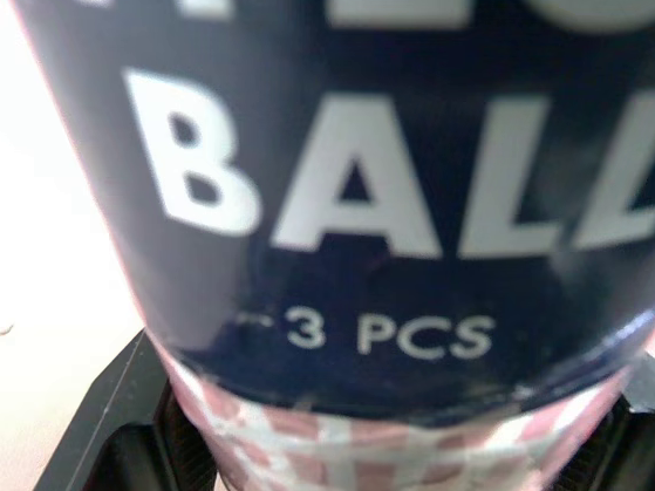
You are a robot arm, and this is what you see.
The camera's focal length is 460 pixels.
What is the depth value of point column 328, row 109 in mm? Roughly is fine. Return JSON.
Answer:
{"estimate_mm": 37}
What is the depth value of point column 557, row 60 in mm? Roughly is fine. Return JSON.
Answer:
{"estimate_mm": 34}
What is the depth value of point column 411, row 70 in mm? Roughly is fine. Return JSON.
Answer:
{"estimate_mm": 35}
